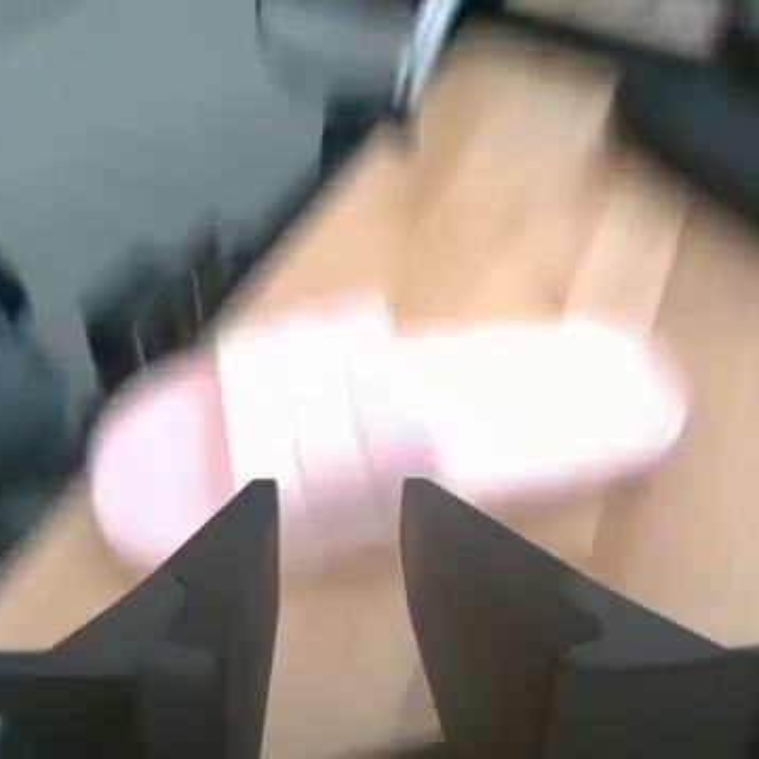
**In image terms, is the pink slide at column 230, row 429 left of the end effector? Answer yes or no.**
yes

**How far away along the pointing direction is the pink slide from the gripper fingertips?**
15.9 centimetres

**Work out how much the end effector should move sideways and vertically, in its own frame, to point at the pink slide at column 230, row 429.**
left 3.2 centimetres / down 6.0 centimetres

